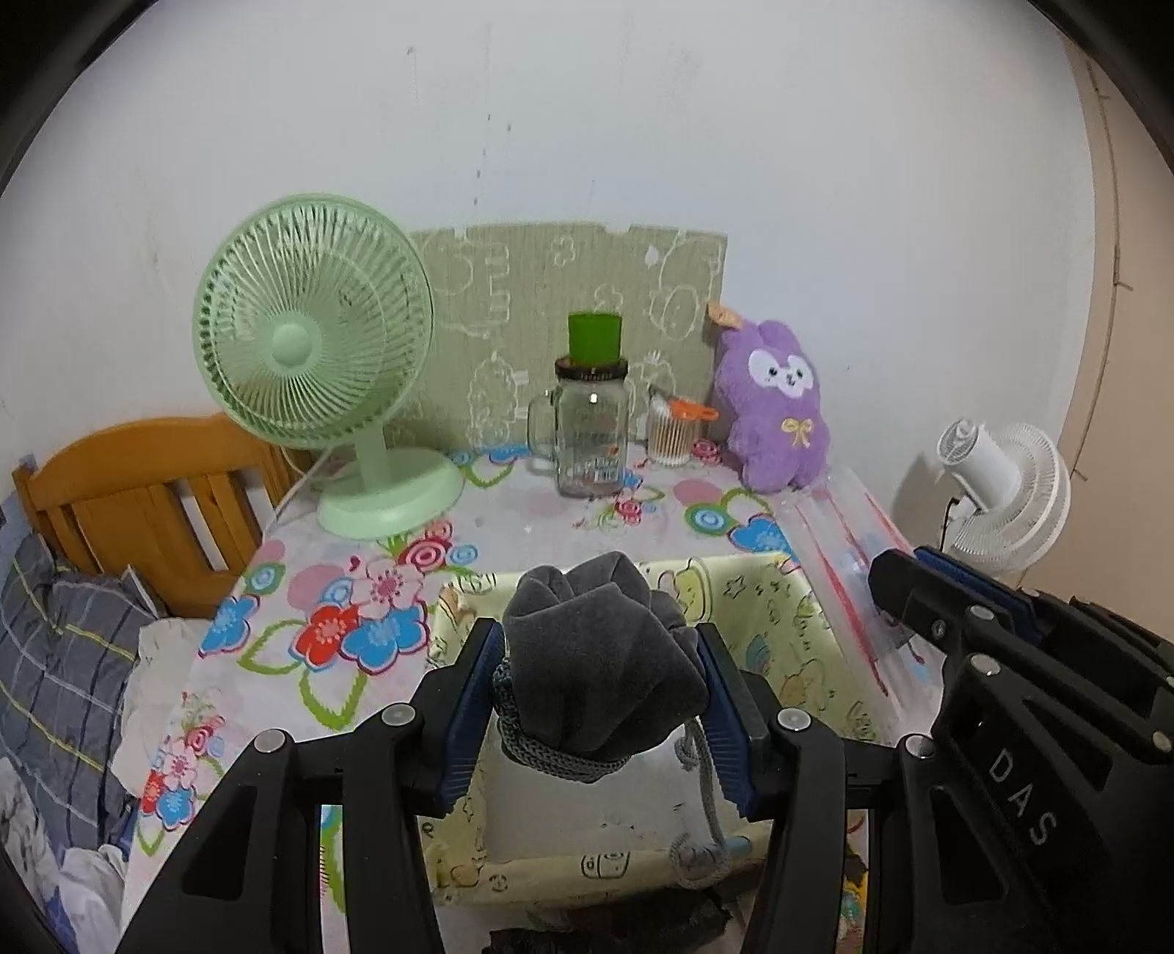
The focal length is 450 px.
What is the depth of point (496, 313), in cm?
48.5
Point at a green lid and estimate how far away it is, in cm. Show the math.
Pixel: (593, 332)
Edge pixels: (569, 339), (620, 339)
Apparent size = 620 - 569 = 51 px
Actual size ≈ 4.7 cm
Distance = focal length × actual size / apparent size = 450 × 4.7 / 51 = 41.5 cm
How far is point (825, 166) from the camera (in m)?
0.41
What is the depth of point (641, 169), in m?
0.41
